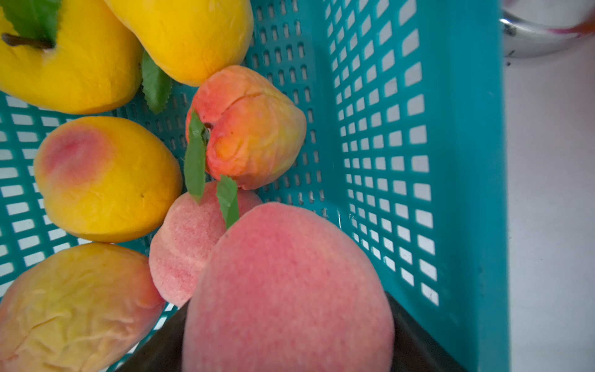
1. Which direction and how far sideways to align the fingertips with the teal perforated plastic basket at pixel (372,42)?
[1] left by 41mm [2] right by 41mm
2
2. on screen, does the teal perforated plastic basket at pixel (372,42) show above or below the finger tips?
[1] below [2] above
2
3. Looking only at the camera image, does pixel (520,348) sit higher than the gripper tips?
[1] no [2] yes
1
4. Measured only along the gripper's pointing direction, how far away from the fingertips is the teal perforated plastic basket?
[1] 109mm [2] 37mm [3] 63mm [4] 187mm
3
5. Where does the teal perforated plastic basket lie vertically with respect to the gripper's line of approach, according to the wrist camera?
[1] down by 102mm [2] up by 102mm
2
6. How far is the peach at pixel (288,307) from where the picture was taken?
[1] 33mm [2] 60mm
2
